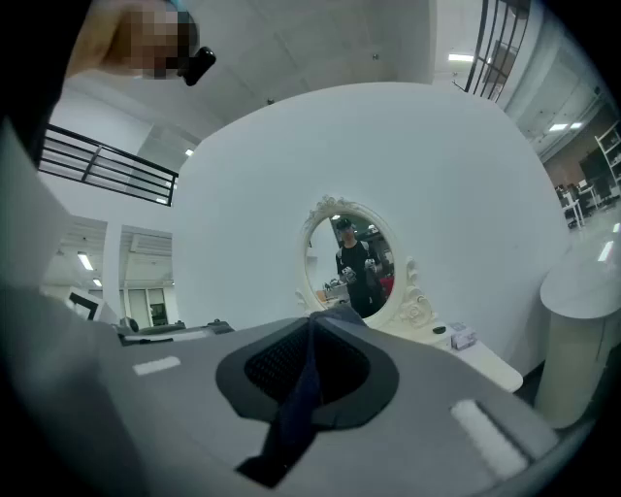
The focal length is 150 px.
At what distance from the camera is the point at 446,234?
1.767 feet

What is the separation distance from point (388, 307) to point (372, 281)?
5.64 inches

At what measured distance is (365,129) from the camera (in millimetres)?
779

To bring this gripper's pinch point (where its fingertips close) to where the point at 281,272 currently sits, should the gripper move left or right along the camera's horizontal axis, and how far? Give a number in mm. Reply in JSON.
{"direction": "left", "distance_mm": 176}

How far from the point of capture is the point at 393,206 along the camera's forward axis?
658mm

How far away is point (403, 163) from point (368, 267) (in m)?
0.594

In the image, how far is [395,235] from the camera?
2.065 feet

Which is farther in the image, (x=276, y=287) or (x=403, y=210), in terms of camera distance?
(x=276, y=287)

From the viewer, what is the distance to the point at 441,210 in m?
0.561

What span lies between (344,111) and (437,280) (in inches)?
49.30

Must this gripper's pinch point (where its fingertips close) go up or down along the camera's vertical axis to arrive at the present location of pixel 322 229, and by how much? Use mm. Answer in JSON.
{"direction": "up", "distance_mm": 146}

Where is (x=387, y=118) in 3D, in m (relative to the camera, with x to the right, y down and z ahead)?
(0.499, -0.843, 0.731)

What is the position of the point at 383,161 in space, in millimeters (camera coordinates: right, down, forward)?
(397, -469, 706)

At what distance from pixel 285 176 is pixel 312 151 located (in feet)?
0.818

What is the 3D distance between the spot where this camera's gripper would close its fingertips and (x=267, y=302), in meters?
0.886

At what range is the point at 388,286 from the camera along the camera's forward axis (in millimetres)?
627

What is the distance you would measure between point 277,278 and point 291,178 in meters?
0.658

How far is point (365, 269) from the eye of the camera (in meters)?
0.690

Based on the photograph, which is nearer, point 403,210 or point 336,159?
point 403,210

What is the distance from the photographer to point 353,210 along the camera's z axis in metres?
0.710

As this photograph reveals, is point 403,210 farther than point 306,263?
No

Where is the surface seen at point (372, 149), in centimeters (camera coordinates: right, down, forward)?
(35.3, -57.4, 74.3)

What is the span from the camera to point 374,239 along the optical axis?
692 millimetres

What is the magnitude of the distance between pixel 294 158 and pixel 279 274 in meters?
0.799

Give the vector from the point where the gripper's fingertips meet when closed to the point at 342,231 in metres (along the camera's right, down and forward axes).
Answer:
(0.165, -0.130, 0.662)
